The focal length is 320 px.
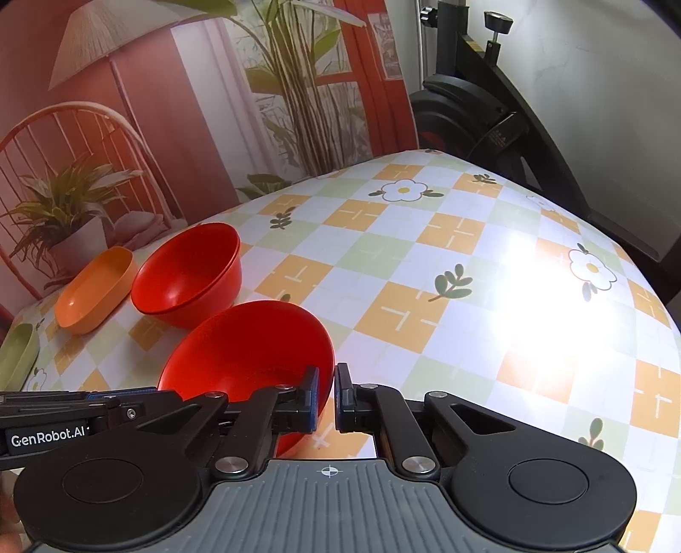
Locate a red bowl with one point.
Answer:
[247, 349]

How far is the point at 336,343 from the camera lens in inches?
9.41

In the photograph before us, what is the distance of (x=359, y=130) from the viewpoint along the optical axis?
22.51 inches

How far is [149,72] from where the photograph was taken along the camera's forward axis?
1.193 ft

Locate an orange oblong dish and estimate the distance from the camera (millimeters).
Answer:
(94, 289), 395 millimeters

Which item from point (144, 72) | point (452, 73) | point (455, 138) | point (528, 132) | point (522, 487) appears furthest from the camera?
point (455, 138)

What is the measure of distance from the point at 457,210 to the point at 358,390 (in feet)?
0.915

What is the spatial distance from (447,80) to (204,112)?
50.0 cm

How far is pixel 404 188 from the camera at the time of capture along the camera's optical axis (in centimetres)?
37.1

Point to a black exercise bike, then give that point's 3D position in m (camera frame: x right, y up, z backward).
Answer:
(468, 123), at (0.299, 0.365, -0.551)

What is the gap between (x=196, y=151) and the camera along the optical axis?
0.497 meters

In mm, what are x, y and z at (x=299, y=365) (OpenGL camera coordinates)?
(-17, -41, -189)

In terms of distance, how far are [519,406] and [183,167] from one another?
0.599m

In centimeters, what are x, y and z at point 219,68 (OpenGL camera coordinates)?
(-18.2, 38.8, -41.5)

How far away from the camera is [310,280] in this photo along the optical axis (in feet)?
0.965

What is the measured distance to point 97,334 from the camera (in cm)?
32.5

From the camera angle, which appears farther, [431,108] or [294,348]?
[431,108]

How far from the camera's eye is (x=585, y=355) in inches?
6.80

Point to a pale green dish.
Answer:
[17,357]

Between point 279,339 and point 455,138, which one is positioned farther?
point 455,138

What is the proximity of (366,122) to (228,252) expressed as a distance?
17.25 inches
